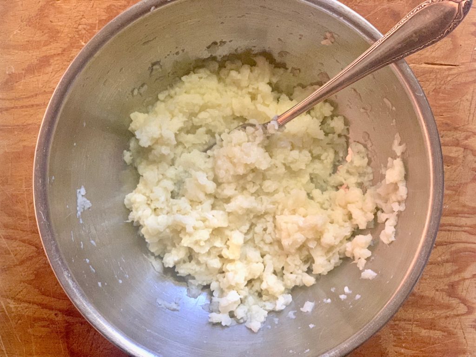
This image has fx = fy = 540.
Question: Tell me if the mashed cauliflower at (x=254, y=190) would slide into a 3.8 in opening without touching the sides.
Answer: Nope

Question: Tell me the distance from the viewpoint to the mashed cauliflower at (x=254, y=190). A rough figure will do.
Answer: It's about 34 cm away.

